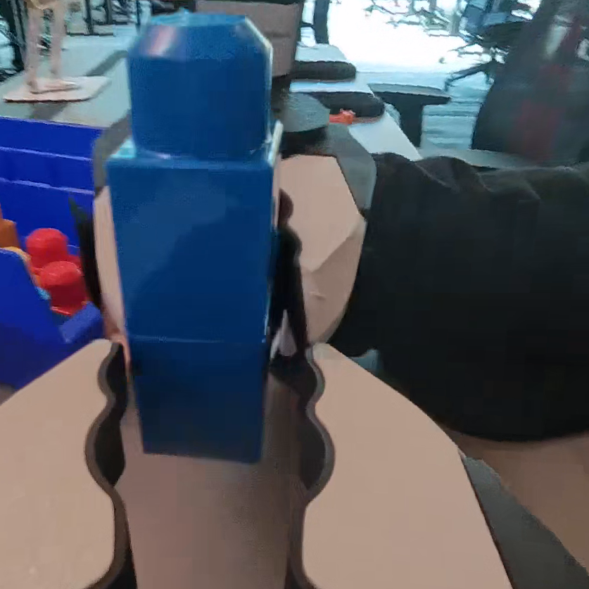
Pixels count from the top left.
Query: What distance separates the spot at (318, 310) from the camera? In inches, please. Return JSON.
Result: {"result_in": 6.0}
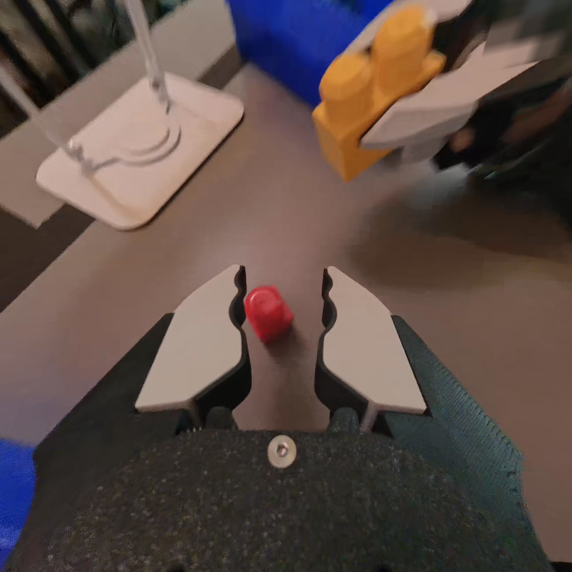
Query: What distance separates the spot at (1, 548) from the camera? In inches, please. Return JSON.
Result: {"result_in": 6.1}
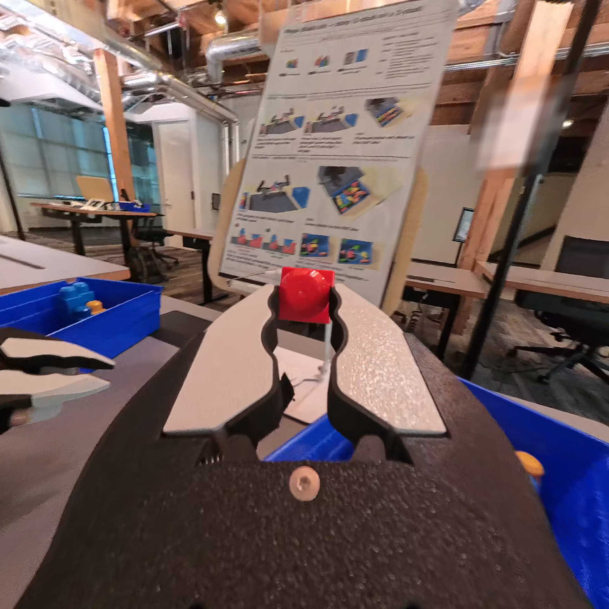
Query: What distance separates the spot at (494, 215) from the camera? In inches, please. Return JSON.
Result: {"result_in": 82.8}
